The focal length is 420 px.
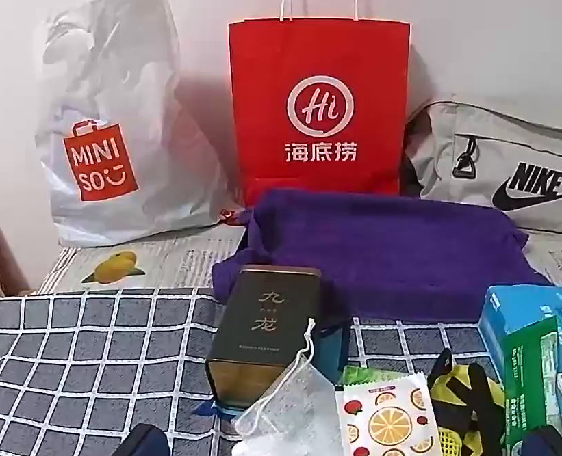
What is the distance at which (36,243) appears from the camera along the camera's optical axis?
771mm

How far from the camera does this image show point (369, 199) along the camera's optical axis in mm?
574

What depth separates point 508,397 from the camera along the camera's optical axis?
10.73 inches

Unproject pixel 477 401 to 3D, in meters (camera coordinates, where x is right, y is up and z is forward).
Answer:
(0.143, -0.125, 0.265)

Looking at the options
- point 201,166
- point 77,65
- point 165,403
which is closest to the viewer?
point 165,403

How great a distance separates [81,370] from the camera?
0.369 m

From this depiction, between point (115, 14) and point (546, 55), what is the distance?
0.675 m

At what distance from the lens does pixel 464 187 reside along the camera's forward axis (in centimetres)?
55.6

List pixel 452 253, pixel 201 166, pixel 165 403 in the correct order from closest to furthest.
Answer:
pixel 165 403
pixel 452 253
pixel 201 166

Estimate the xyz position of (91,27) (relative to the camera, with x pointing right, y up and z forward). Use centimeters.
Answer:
(-21.2, 22.8, 39.3)

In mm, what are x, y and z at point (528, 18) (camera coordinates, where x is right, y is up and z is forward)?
(396, 387, 571)

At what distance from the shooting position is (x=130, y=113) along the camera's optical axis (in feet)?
1.502

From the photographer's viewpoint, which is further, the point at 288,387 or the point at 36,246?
the point at 36,246

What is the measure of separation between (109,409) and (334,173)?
0.415 meters

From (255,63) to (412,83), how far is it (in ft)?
0.907

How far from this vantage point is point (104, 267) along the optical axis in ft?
1.703

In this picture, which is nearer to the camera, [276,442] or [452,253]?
[276,442]

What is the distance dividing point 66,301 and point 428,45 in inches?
24.75

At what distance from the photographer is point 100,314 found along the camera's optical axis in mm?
419

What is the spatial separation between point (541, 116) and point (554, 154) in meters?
0.065

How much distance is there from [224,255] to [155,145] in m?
0.162

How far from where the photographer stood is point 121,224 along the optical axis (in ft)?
1.767

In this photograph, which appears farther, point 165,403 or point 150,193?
point 150,193
